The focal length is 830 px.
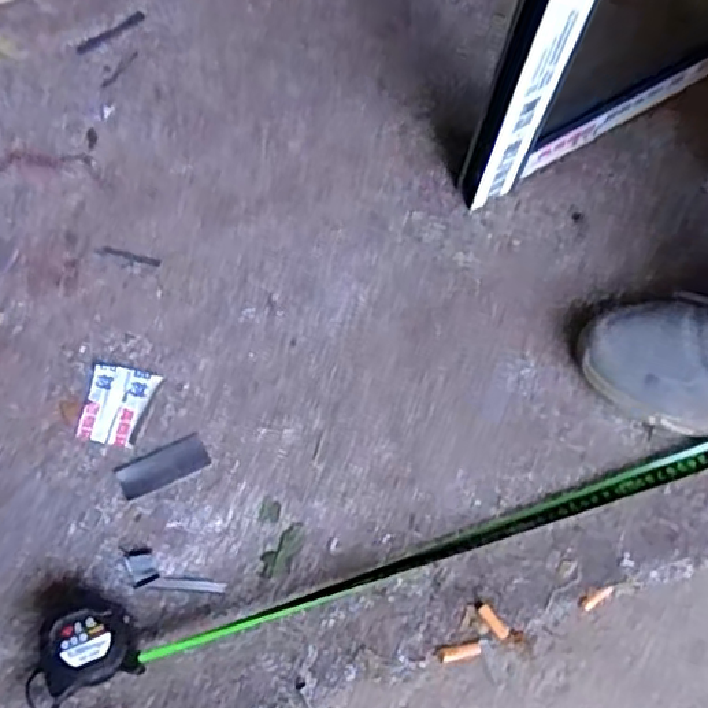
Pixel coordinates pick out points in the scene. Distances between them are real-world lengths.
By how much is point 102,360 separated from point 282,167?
0.25 meters

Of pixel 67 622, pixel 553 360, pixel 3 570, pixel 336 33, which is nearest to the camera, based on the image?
pixel 67 622

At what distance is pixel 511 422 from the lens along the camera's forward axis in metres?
0.73

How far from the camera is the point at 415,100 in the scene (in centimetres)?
82.1

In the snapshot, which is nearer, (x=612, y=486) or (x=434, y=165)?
(x=612, y=486)

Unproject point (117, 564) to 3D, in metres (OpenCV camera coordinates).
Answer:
(-0.194, 0.173, 0.660)

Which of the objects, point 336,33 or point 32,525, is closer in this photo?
point 32,525

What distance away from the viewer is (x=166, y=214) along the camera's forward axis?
0.77m

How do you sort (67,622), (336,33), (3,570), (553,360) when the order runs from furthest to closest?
(336,33)
(553,360)
(3,570)
(67,622)

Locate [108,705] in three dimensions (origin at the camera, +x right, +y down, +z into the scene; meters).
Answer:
(-0.190, 0.273, 0.619)

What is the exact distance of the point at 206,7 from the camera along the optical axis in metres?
0.84

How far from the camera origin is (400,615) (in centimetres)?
65.3

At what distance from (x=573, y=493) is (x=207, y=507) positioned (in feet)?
1.00

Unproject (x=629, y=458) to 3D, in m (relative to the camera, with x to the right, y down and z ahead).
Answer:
(0.231, 0.089, 0.712)

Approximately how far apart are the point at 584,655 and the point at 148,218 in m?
0.53

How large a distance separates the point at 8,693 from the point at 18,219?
409mm

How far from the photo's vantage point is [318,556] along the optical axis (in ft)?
2.21

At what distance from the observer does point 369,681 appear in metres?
0.63

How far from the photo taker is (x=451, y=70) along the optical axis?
2.740ft

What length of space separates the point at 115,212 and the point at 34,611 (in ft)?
1.18

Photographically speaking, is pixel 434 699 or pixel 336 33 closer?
pixel 434 699

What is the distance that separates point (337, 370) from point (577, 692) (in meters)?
0.32

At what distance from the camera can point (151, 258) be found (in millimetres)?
750
